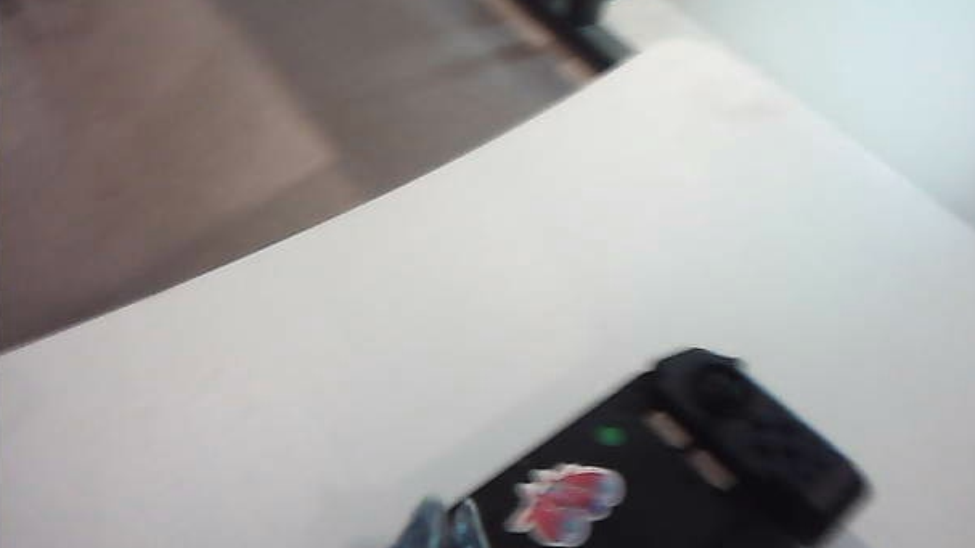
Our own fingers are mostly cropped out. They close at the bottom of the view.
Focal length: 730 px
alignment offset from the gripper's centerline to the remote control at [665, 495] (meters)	right 0.07, down 0.17
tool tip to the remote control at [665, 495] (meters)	0.25
